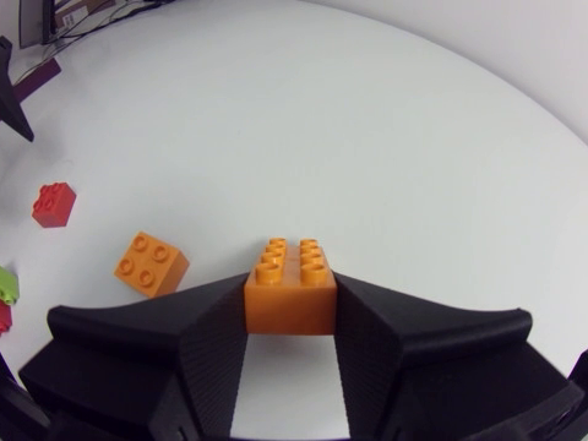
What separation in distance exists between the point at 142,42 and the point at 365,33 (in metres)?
0.40

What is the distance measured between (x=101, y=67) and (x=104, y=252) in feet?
1.25

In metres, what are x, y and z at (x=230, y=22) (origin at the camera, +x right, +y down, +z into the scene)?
(-0.114, -0.353, 0.400)

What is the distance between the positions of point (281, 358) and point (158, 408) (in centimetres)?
11.0

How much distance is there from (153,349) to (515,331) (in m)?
0.06

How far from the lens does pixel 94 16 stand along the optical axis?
71.1 centimetres

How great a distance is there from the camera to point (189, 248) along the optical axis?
0.16m

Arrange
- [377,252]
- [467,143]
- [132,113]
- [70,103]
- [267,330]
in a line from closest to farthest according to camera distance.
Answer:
1. [267,330]
2. [377,252]
3. [467,143]
4. [132,113]
5. [70,103]

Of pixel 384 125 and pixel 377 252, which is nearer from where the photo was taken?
pixel 377 252

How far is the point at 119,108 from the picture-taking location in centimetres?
25.3

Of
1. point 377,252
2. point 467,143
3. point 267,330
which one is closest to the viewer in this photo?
point 267,330

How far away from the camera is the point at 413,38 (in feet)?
1.24

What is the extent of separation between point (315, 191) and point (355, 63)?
0.709 feet

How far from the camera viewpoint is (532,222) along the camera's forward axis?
0.573 feet

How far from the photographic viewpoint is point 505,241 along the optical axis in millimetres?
166

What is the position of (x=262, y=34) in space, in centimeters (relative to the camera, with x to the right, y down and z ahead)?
(-4.8, -28.0, 35.4)

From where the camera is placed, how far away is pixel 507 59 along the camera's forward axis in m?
0.31

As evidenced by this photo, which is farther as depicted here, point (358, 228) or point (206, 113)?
point (206, 113)

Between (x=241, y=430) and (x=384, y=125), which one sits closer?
(x=241, y=430)

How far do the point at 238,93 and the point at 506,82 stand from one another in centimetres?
43.1

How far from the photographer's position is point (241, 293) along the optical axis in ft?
0.31

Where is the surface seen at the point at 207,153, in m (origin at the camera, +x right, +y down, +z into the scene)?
(-0.068, -0.052, 0.208)

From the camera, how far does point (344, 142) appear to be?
0.708 feet
